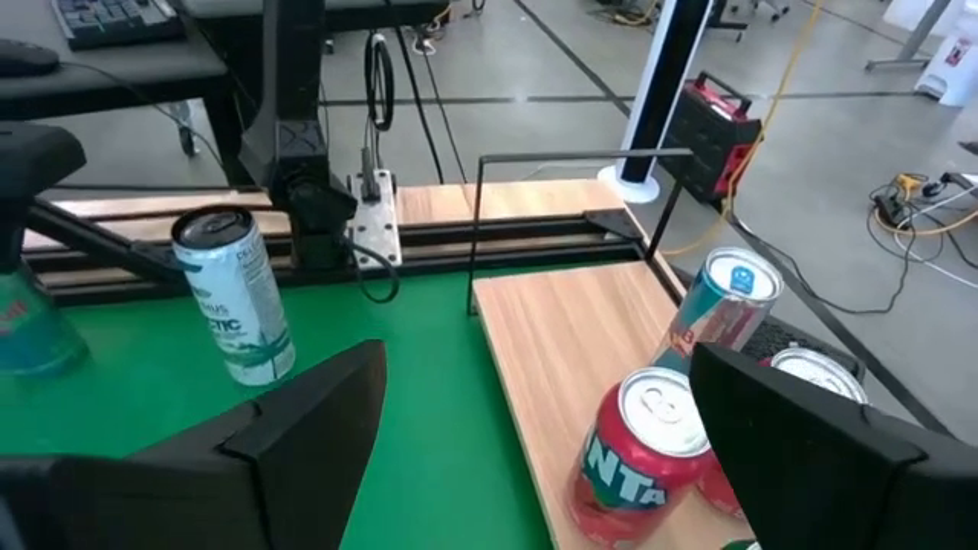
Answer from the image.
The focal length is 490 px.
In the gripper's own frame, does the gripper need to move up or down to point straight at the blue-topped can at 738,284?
Down
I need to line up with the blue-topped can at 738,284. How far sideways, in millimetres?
Right: 150 mm
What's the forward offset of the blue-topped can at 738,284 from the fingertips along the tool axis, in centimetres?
20.7 cm
